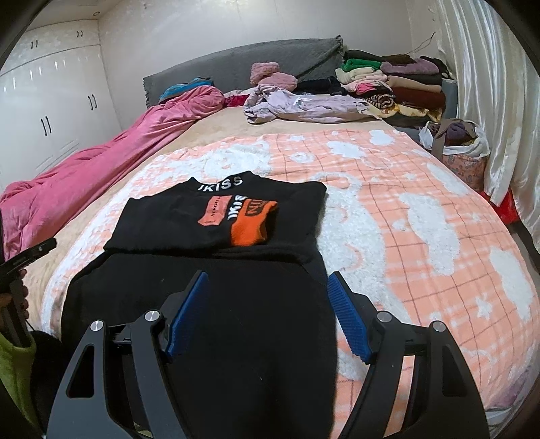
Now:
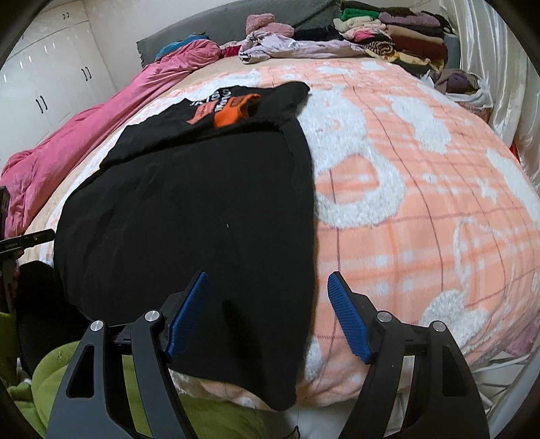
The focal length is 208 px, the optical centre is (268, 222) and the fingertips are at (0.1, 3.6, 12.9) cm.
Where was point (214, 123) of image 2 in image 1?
[231, 241]
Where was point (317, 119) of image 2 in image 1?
[338, 246]
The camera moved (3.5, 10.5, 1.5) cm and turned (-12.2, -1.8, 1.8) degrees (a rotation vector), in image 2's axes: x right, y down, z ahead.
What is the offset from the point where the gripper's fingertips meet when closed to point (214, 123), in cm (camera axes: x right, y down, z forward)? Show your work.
Match in image 1: (231, 241)
Lens distortion: too large to triangulate
Estimated depth: about 26.0 cm
Right of the camera: about -7.6 cm
Down from the camera: about -13.8 cm
From the fingertips = (right, down, depth) - fingertips = (-7.6, -13.8, 26.0) - (0.1, 3.6, 12.9) = (-7.7, -17.4, 13.1) cm
Would the fingertips close on that exact spot? no
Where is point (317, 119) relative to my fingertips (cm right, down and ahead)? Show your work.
Match in image 1: (338, 246)
Lens distortion: too large to triangulate
Estimated depth: about 23.4 cm
Right of the camera: about 6.2 cm
Down from the camera: about -13.0 cm
From the fingertips = (right, down, depth) - fingertips = (6.2, -13.0, 23.4) - (0.1, 3.6, 12.9) = (6.1, -16.6, 10.5) cm
Would the fingertips close on that exact spot? no
